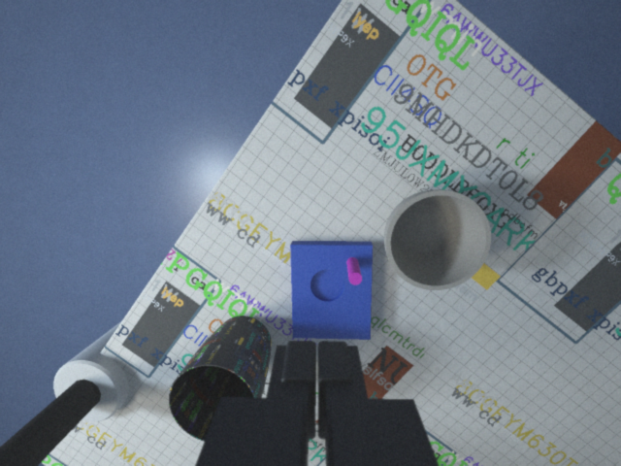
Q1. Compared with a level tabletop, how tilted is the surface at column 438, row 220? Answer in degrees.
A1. 0°

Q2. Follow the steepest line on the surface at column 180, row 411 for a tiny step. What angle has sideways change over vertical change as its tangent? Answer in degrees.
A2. 0°

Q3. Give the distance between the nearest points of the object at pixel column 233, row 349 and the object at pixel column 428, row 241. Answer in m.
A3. 0.16 meters

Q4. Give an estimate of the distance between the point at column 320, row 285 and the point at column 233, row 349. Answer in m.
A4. 0.12 meters

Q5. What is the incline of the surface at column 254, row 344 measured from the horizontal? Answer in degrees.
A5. 86°

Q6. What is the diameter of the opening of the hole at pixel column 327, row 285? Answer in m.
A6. 0.04 meters

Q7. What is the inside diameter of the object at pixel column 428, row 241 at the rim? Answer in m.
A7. 0.09 meters

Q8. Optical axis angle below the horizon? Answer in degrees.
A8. 77°

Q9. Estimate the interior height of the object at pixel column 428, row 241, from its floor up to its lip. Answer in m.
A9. 0.06 meters

